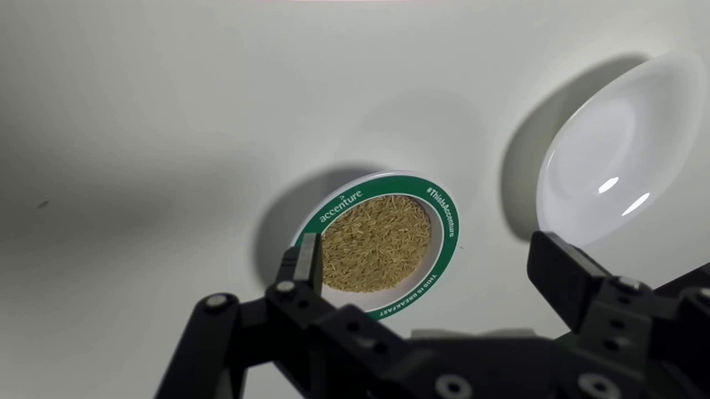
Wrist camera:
I wonder if the plate @ 615,144 is further away from the camera than the spot at 488,38.
a: Yes
b: No
a
What depth does the camera see the spot at 176,313 at?
a: 34 cm
b: 24 cm
c: 12 cm
d: 17 cm
a
how far away is the spot at 217,233 from the camera in this shot
a: 15 cm
b: 32 cm
c: 7 cm
d: 4 cm
b
Does the spot at 179,73 sit beyond the 30 cm mark from the camera?
a: No
b: Yes
a
closer to camera: the spot at 43,270 or the spot at 49,25?
a: the spot at 43,270
b: the spot at 49,25
b
Report the depth value at the spot at 204,134.
a: 13 cm
b: 28 cm
c: 3 cm
d: 6 cm
b
Could you tell me how far apart the plate @ 615,144 and the spot at 217,233 really are?
a: 64 cm
b: 30 cm
c: 92 cm
d: 44 cm
d
Not the pixel distance, the real one: how far is the spot at 179,73 from the spot at 204,134?
a: 4 cm
b: 7 cm
c: 11 cm
d: 3 cm
a
